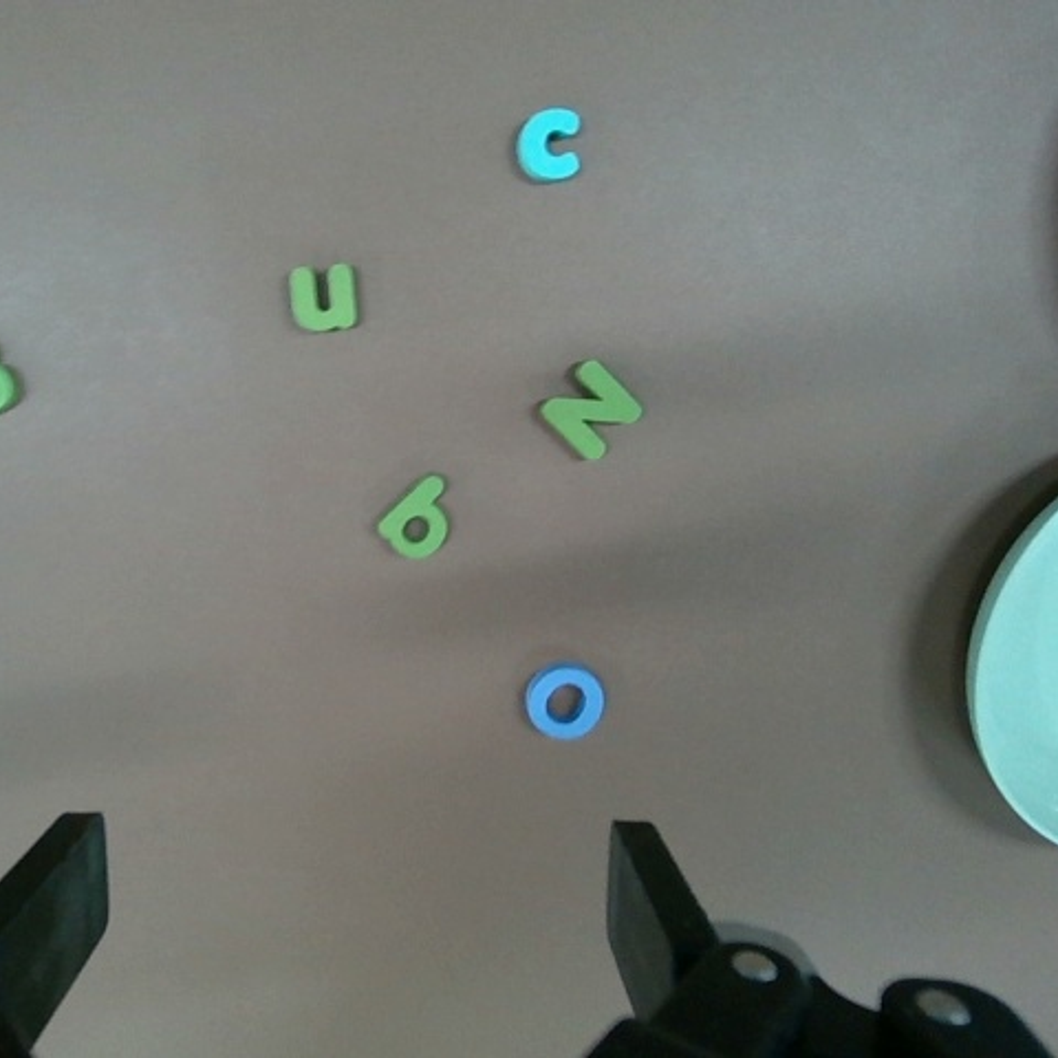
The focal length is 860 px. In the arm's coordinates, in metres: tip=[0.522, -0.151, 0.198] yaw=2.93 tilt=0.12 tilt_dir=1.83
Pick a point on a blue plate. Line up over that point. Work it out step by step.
Blue plate: pixel (1039, 651)
Going straight down, the gripper lands at: (362, 597)
Offset right in the image ≈ 0.299 m
Offset up in the image ≈ -0.033 m
Image right, in the arm's axes = (cos(yaw), sin(yaw)) = (cos(2.93), sin(2.93)) = (-0.978, 0.210)
Image up, in the arm's axes = (-sin(yaw), cos(yaw)) = (-0.210, -0.978)
Move = offset right × image right + offset up × image up = 0.299 × (-0.978, 0.210) + (-0.033) × (-0.210, -0.978) = (-0.285, 0.095) m
Goal = tip + move = (0.522, -0.151) + (-0.285, 0.095) = (0.237, -0.056) m
Length of the move = √((-0.285)² + 0.095²) = 0.300 m
Lined up before the move (within 0.02 m)? 0.300 ≥ 0.02, so no
